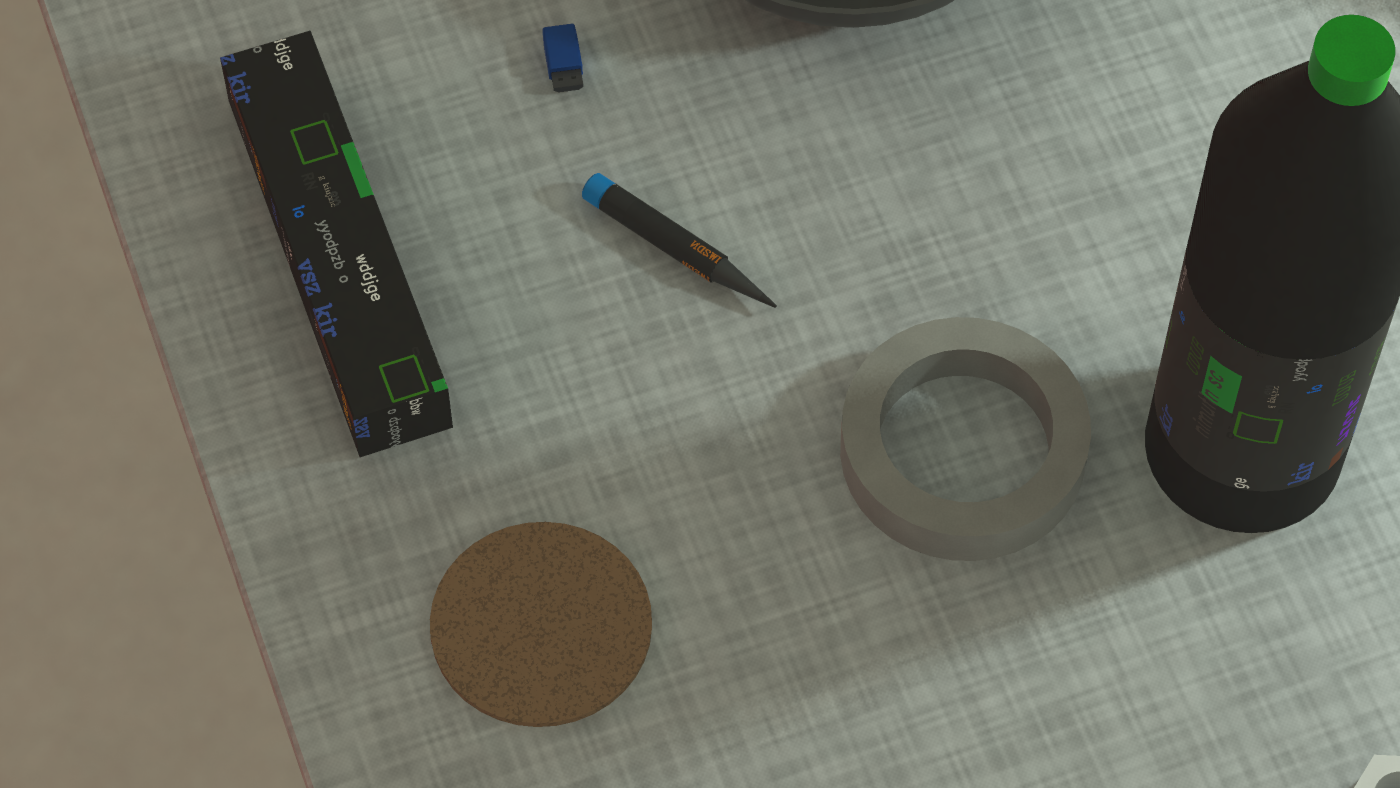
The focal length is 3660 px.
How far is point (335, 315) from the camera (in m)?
1.61
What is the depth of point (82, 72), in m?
1.72
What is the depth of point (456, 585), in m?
1.58
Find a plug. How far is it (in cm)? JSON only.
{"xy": [563, 57], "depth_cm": 170.8}
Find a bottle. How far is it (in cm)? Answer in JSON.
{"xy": [1283, 288], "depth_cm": 142.0}
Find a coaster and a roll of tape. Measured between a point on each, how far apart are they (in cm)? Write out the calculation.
Coaster: at (540, 624), depth: about 157.4 cm
Roll of tape: at (978, 359), depth: about 162.3 cm
Difference in the image plane: about 22.4 cm
Depth difference = 162.3 - 157.4 = 4.9 cm
Total distance = sqrt(difference in the image plane^2 + depth difference^2) = sqrt(22.4^2 + 4.9^2) = 22.9 cm
